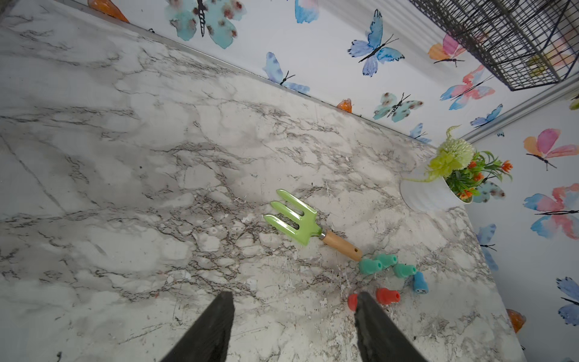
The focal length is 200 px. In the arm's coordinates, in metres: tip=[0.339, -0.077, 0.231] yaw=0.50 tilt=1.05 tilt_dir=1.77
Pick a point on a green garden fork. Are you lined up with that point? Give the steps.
Green garden fork: pixel (308, 229)
Going straight down, the gripper lands at: (214, 303)
Gap right in the image ≈ 0.142 m
Gap up in the image ≈ 0.109 m
Image right, in the arm's axes = (cos(yaw), sin(yaw)) = (cos(0.50), sin(0.50)) = (0.878, 0.479)
Image up, in the arm's axes = (-sin(yaw), cos(yaw)) = (-0.479, 0.878)
Move = gap right * image right + gap up * image up = 0.142 * (0.878, 0.479) + 0.109 * (-0.479, 0.878) = (0.072, 0.164) m
Goal = tip + move = (0.339, -0.077) + (0.072, 0.164) = (0.411, 0.087) m
Length of the move = sqrt(0.072^2 + 0.164^2) = 0.179 m
Lined up (within 0.02 m)? 0.179 >= 0.02, so no
